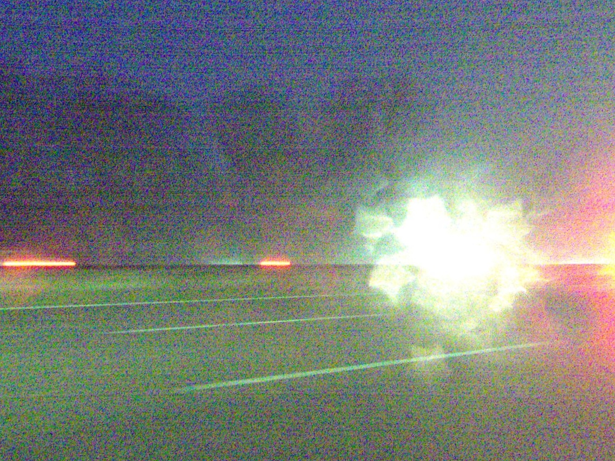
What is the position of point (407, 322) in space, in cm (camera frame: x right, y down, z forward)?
(186, 168, 1026)

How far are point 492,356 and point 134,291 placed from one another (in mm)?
9213

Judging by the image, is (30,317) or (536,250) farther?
(536,250)

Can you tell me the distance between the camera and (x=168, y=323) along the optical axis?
9.28 meters

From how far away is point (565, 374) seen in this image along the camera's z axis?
260 inches

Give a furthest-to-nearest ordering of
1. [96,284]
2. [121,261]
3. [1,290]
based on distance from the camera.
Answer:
[121,261]
[96,284]
[1,290]

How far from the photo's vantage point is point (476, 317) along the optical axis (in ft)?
37.1

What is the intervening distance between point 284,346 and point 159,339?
1.89 metres

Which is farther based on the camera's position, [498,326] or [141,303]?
[141,303]

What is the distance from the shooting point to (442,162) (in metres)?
21.8

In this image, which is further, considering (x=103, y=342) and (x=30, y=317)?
(x=30, y=317)

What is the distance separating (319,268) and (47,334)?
1022 cm

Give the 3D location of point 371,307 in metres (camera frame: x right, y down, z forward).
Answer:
(1.45, 1.72, 12.43)

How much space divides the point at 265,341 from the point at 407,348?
2.09m

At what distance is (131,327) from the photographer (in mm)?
8745

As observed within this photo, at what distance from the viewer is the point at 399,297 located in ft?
48.7

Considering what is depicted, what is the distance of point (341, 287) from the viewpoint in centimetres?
1713

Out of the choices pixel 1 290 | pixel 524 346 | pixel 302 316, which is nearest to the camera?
pixel 524 346

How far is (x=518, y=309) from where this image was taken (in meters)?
13.1

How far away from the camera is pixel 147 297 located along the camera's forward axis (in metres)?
13.1

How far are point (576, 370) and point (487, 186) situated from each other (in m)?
15.4

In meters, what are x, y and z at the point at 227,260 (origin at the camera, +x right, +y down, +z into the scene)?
(-2.80, 1.00, 18.48)

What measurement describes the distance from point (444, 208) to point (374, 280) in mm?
5532
